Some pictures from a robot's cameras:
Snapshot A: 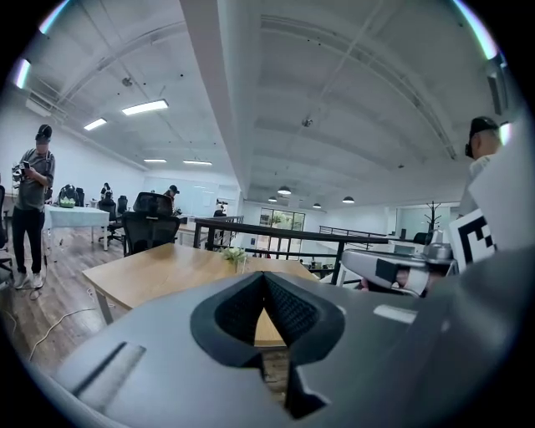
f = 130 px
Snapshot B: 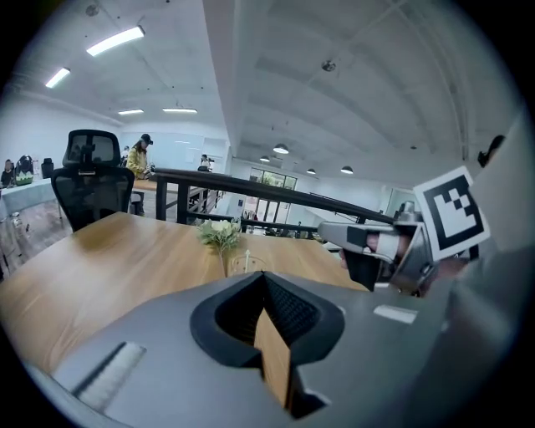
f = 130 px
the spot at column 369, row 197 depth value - 500cm
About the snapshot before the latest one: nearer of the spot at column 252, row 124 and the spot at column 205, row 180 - The spot at column 252, row 124
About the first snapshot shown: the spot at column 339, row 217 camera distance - 665cm
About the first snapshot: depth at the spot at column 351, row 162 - 426cm
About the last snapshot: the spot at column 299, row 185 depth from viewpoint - 678cm
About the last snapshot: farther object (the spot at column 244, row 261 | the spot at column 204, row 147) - The spot at column 204, row 147
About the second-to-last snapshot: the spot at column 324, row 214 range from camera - 720cm
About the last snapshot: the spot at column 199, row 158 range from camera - 423cm
